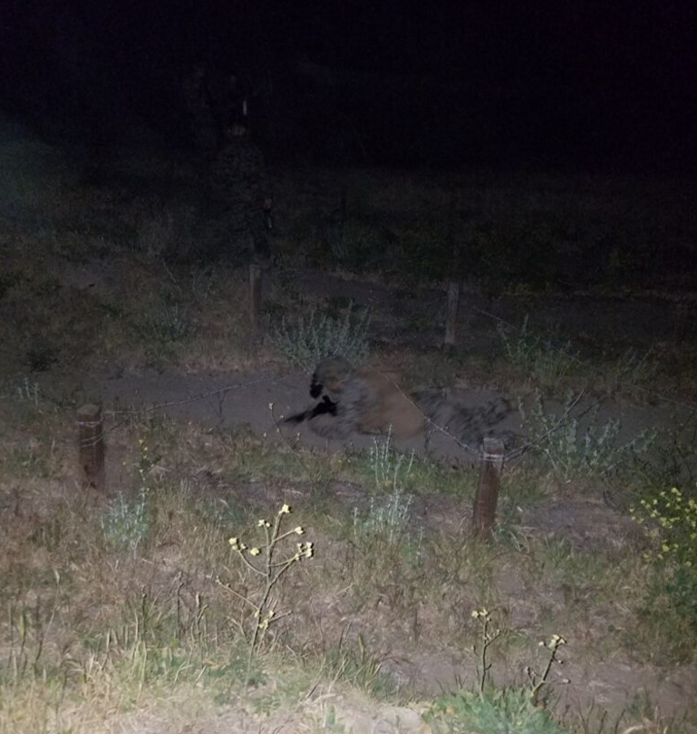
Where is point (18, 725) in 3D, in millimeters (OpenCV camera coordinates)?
(-1190, 1293, 2908)

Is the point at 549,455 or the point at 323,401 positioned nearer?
the point at 549,455

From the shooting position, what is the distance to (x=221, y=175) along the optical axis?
34.5 ft

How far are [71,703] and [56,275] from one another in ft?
26.1

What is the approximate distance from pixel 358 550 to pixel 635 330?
22.4 ft

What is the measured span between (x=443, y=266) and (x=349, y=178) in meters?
7.87

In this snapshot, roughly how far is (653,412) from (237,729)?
5761 mm

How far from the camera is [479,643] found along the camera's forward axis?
4248 mm

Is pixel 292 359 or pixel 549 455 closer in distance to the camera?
pixel 549 455

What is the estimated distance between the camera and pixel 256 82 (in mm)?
10912

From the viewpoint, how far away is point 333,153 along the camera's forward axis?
22.9 meters

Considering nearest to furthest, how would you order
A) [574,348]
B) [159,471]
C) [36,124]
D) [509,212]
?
[159,471]
[574,348]
[509,212]
[36,124]

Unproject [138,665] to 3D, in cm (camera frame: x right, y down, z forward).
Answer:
(-86, 122, 329)

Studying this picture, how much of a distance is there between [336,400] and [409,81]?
20046 millimetres

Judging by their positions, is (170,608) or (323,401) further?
(323,401)

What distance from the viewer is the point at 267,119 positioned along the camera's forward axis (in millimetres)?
19697

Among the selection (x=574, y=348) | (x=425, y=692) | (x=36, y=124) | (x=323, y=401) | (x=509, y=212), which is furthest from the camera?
(x=36, y=124)

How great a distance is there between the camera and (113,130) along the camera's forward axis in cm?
2298

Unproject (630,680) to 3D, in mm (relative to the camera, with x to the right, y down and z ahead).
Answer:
(1442, 1602, 4122)

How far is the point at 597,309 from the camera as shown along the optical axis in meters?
11.4

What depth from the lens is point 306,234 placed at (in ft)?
46.9

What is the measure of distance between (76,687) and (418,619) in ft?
6.27

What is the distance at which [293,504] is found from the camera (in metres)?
5.55
